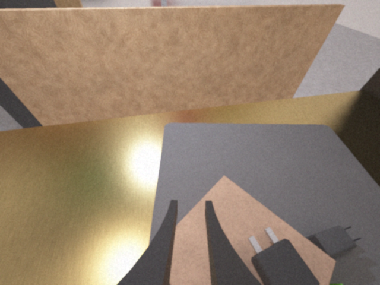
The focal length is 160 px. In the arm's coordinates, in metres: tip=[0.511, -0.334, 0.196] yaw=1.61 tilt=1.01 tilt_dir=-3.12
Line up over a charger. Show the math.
Charger: pixel (280, 263)
Where the gripper would land, going straight down: (188, 238)
Error right in the picture ≈ 0.085 m
Error up in the picture ≈ -0.023 m
Picture right, in the arm's axes = (cos(yaw), sin(yaw)) = (cos(1.61), sin(1.61)) = (-0.039, 0.999)
Picture up, in the arm's axes = (-sin(yaw), cos(yaw)) = (-0.999, -0.039)
Move = error right * picture right + error up * picture up = 0.085 * (-0.039, 0.999) + (-0.023) * (-0.999, -0.039) = (0.020, 0.086) m
Goal = tip + move = (0.511, -0.334) + (0.020, 0.086) = (0.531, -0.248) m
Distance to move = sqrt(0.020^2 + 0.086^2) = 0.088 m
Lined up before moving (within 0.02 m)? 0.088 >= 0.02, so no
